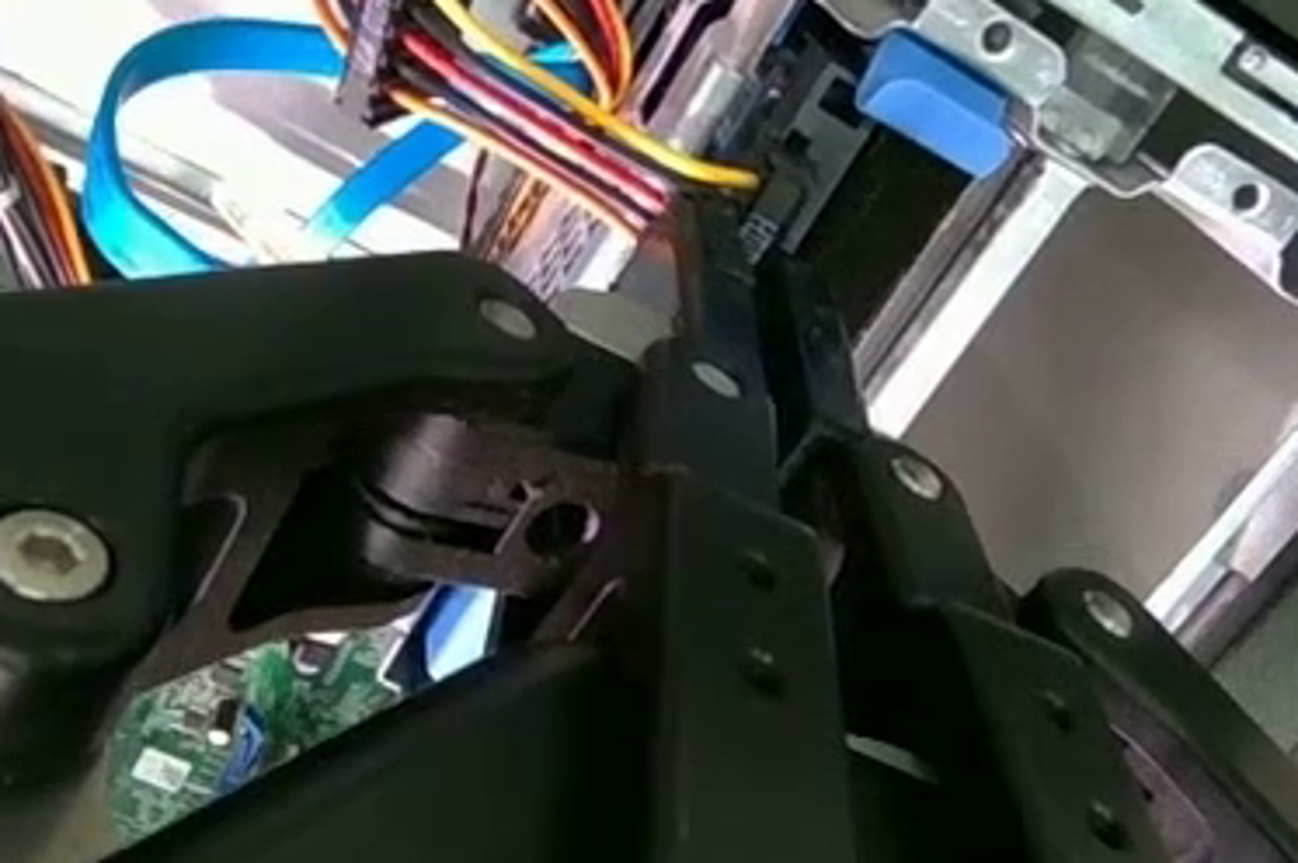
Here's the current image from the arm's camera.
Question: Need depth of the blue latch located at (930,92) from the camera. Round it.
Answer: 14 cm

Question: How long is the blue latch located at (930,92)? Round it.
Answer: 2 cm

